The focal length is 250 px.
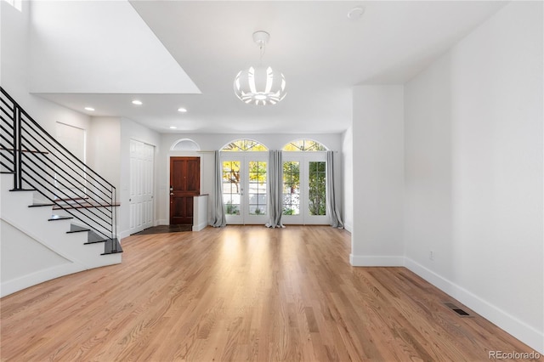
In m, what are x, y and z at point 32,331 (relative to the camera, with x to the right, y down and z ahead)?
(-1.95, 1.23, 2.05)

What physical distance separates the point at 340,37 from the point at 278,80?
0.91 metres

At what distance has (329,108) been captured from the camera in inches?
197

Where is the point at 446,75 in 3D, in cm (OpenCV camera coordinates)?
(200, -121, 288)

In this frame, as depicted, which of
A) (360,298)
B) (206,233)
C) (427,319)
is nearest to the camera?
(427,319)

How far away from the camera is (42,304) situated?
2535 millimetres

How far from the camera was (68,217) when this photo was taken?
3463mm

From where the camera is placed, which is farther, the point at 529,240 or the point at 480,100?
the point at 480,100

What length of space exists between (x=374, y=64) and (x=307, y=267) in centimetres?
288

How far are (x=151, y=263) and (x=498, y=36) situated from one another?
489 centimetres

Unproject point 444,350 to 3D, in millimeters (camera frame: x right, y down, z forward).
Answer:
(1237, 1219, 1813)

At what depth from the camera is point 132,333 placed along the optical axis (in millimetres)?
2021

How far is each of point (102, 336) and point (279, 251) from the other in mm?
3022

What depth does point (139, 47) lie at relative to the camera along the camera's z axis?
4203 mm

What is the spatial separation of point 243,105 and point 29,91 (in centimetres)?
357

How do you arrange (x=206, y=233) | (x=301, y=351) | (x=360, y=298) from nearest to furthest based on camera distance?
(x=301, y=351), (x=360, y=298), (x=206, y=233)

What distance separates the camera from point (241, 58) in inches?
118

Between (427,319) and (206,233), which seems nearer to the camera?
(427,319)

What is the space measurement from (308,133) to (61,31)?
575 centimetres

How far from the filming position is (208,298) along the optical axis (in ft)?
8.74

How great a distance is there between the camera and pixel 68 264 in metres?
3.40

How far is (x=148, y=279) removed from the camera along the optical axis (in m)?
3.22

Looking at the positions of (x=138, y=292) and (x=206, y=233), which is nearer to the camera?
(x=138, y=292)
